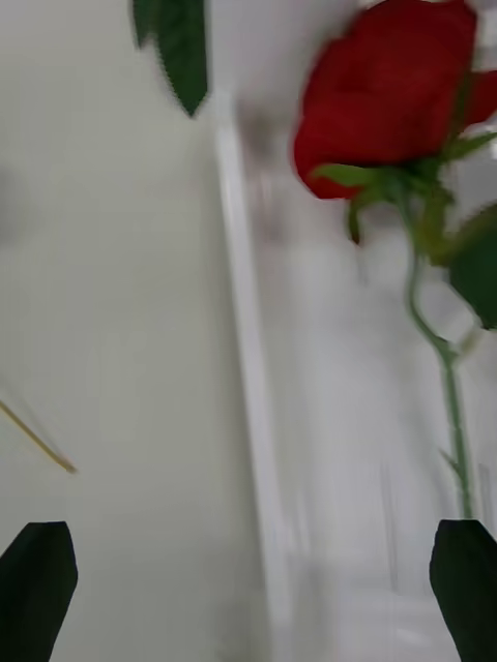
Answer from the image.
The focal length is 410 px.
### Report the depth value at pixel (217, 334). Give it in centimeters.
~26.3 centimeters

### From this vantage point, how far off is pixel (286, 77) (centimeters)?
~20.5 centimeters

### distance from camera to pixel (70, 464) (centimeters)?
~29.9 centimeters

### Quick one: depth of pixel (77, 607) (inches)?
~11.9 inches

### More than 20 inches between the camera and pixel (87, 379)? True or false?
false

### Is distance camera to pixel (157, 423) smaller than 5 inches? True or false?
false

